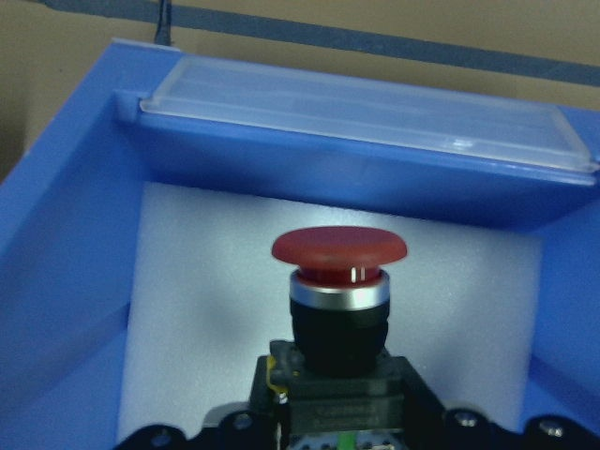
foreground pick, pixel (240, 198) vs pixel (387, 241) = pixel (387, 241)
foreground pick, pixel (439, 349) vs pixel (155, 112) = pixel (155, 112)
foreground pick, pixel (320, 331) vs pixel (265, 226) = pixel (320, 331)
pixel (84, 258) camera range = 14.2 cm
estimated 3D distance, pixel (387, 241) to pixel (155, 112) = 8.8 cm
